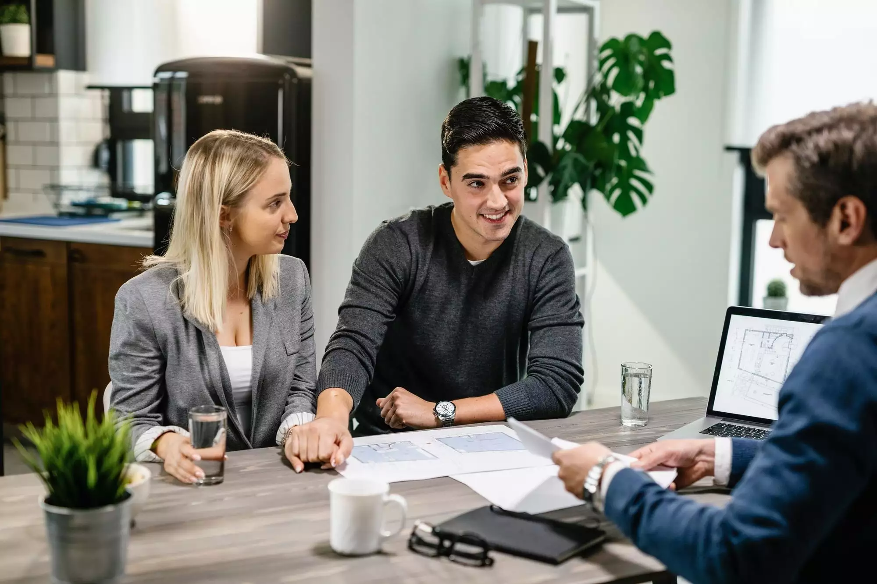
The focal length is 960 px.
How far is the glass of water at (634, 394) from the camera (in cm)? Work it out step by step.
Endpoints: (636, 362), (636, 426)
Actual size ≈ 13.2 cm
Apparent size = 426 − 362 = 64 px
Distance from the camera = focal length × actual size / apparent size = 960 × 13.2 / 64 = 198.0 cm
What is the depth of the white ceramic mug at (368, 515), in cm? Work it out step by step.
Endpoints: (329, 516), (406, 516)
Actual size ≈ 10.2 cm
Apparent size = 406 − 329 = 77 px
Distance from the camera = focal length × actual size / apparent size = 960 × 10.2 / 77 = 127.2 cm
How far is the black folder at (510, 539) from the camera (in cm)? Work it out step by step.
Endpoints: (450, 519), (590, 548)
Actual size ≈ 19.9 cm
Apparent size = √((590 − 450)² + (548 − 519)²) = 143 px
Distance from the camera = focal length × actual size / apparent size = 960 × 19.9 / 143 = 133.6 cm
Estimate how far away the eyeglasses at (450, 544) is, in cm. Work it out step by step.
Endpoints: (408, 539), (493, 559)
Actual size ≈ 11.7 cm
Apparent size = √((493 − 408)² + (559 − 539)²) = 87 px
Distance from the camera = focal length × actual size / apparent size = 960 × 11.7 / 87 = 129.1 cm
